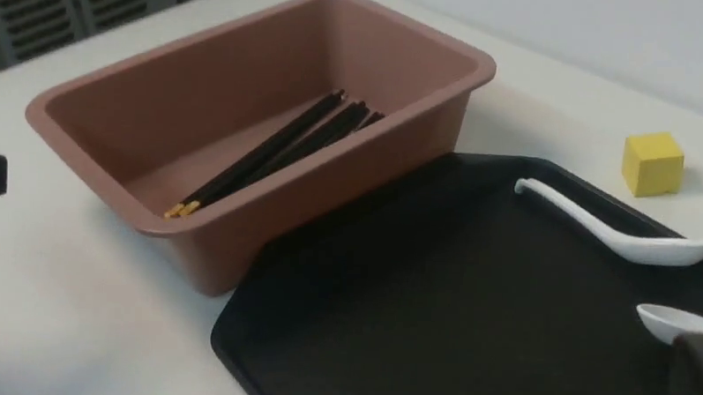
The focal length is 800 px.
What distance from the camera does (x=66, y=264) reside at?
587 millimetres

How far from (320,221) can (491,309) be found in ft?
0.46

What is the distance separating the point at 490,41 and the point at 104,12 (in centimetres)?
62.2

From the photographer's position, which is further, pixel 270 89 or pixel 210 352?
pixel 270 89

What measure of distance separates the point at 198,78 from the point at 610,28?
36.3cm

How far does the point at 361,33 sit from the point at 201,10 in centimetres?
30.1

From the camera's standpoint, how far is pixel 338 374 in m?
0.48

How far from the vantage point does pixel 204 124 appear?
67.6 cm

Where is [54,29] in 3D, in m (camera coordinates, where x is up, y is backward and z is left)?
(0.231, -1.123, 0.408)

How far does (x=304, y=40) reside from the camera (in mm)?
700

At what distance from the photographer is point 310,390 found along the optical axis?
47.2 cm

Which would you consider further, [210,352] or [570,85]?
[570,85]

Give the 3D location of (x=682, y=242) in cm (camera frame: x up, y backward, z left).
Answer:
(-2.8, -49.0, -20.6)

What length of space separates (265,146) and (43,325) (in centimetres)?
21.9

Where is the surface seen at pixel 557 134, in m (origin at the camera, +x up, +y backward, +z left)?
(0.053, -0.658, -0.171)

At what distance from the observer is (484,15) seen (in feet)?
2.67

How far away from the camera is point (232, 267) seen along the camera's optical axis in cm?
53.0

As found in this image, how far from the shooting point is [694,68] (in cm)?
65.8

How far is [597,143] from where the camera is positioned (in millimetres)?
644

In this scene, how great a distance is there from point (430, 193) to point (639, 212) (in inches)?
5.95

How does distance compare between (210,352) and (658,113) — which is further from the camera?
(658,113)
